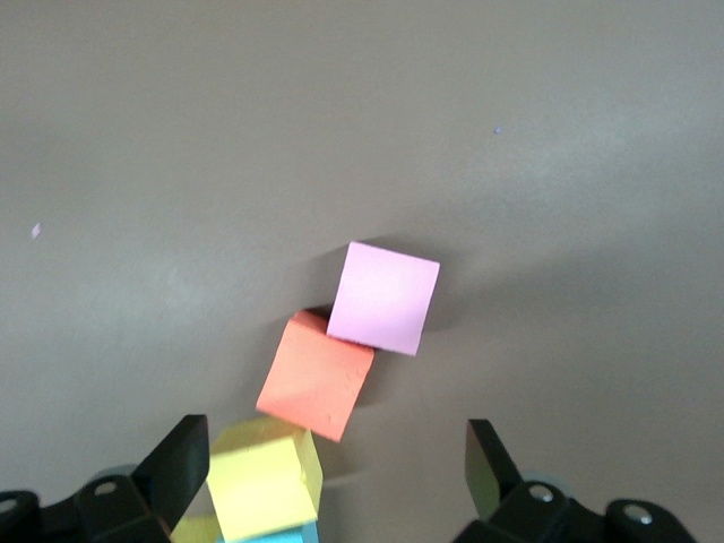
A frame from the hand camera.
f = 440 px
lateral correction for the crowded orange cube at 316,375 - left
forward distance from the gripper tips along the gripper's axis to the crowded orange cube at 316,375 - 120 mm
